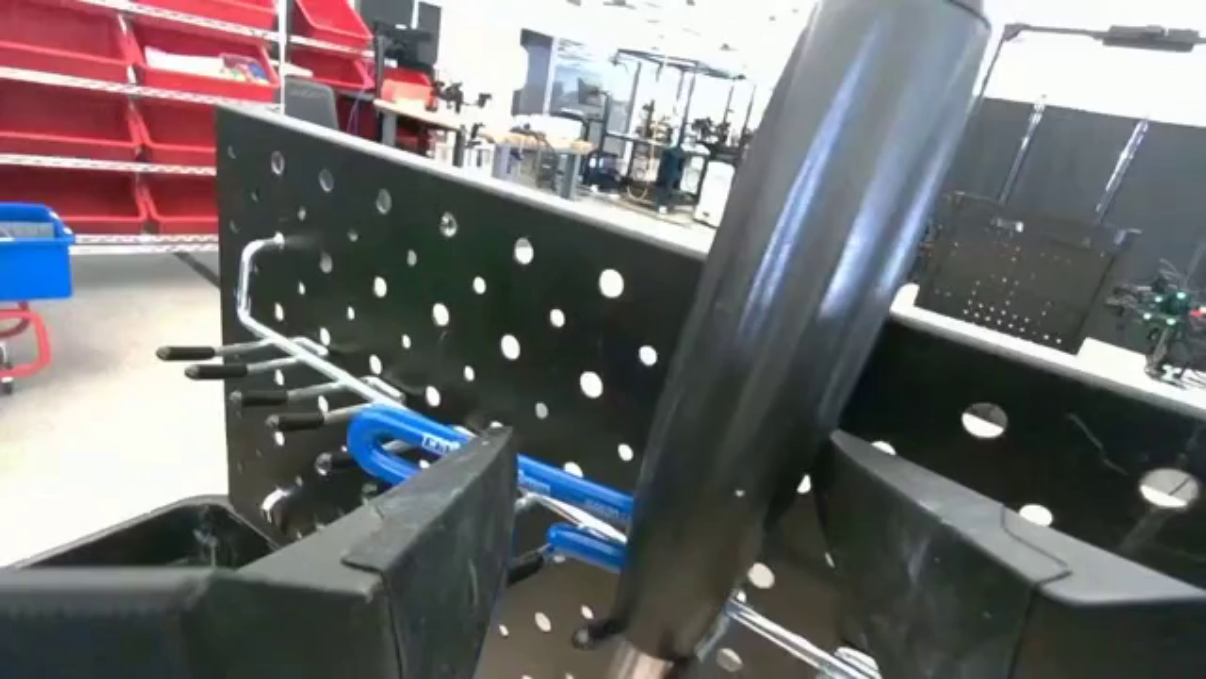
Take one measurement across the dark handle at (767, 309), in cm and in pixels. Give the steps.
Physical size ≈ 2.7 cm
Opposite edges: (700, 283), (868, 349)
Size in pixels = √((868 − 700)² + (349 − 283)²) = 180 px
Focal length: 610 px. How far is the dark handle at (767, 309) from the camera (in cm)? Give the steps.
Depth = focal length × physical size ÷ size in pixels = 610 × 2.7 ÷ 180 = 9.2 cm
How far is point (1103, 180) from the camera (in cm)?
300.1
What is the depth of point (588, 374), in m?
0.147
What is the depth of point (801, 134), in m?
0.083
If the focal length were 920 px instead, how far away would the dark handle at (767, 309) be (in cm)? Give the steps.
Depth = focal length × physical size ÷ size in pixels = 920 × 2.7 ÷ 180 = 13.8 cm
